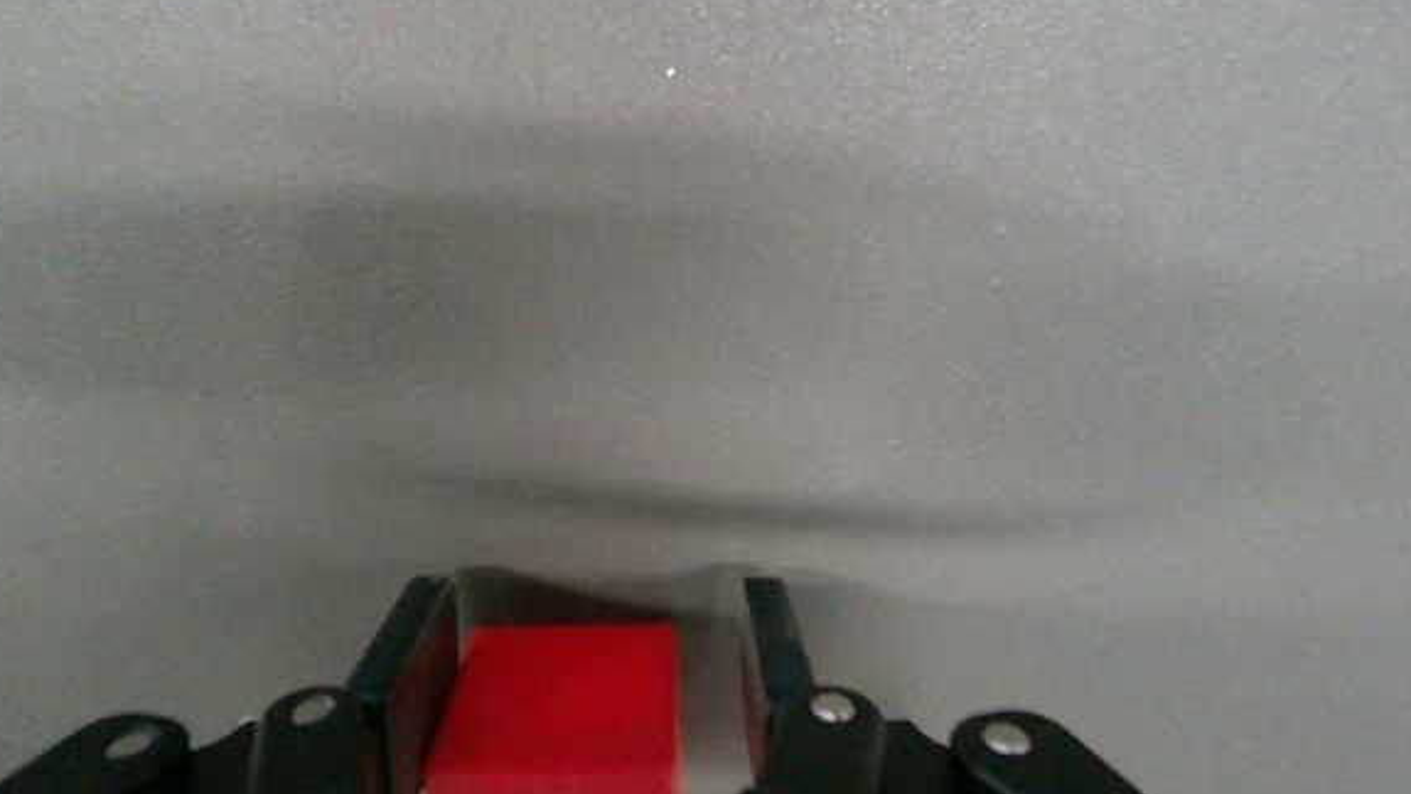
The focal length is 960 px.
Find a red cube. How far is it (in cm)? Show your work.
Position in the image: (561, 748)
Edge pixels: (431, 757), (679, 757)
Size in the image = 679 − 431 = 248 px
Physical size ≈ 3.4 cm
Distance from the camera = focal length × physical size ÷ size in the image = 960 × 3.4 ÷ 248 = 13.2 cm
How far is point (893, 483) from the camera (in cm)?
15.2
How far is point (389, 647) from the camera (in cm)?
13.3
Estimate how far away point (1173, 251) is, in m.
0.143
